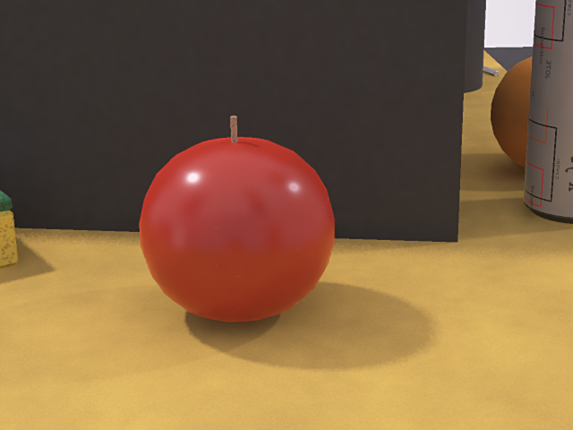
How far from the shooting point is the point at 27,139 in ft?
1.637

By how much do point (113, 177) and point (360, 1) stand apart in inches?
6.01

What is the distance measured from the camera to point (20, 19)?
479 mm

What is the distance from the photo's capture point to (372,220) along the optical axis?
1.596ft

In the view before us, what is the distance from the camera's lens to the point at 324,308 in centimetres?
41.2

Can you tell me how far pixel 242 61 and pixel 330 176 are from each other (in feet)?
0.232

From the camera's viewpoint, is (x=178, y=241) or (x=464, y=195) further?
(x=464, y=195)

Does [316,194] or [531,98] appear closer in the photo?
[316,194]

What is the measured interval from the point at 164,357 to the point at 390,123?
0.168 m

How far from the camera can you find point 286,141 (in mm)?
480

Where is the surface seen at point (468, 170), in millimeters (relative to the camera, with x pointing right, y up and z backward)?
(111, 27, -602)

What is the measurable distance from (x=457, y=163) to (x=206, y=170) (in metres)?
0.151

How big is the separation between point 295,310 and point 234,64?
13.1 cm

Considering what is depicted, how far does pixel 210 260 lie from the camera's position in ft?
1.192

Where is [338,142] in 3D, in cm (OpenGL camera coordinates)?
(2.5, 3.5, -47.6)

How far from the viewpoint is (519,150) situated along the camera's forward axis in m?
0.573

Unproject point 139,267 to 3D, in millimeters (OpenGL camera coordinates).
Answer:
(-69, -24, -460)

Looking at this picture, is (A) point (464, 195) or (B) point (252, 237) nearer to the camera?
(B) point (252, 237)

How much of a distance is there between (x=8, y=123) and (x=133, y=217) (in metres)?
0.079

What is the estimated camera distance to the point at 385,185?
480mm

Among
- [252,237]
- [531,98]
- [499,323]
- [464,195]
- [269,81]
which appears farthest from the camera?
[464,195]

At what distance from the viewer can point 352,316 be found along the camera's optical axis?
40.4cm

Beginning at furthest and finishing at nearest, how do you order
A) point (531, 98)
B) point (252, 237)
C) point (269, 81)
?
point (531, 98) > point (269, 81) > point (252, 237)
